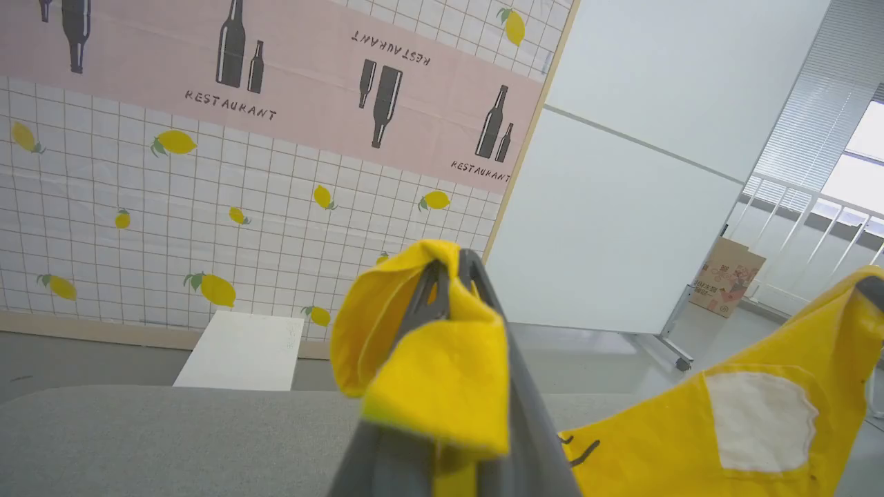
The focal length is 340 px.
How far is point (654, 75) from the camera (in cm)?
110.5
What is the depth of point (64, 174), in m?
0.65
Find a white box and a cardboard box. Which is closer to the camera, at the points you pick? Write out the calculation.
White box: at (241, 351), depth ≈ 76.4 cm
Cardboard box: at (729, 275), depth ≈ 235.3 cm
Comparison: 76.4 < 235.3
Answer: white box
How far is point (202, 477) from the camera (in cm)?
32.3
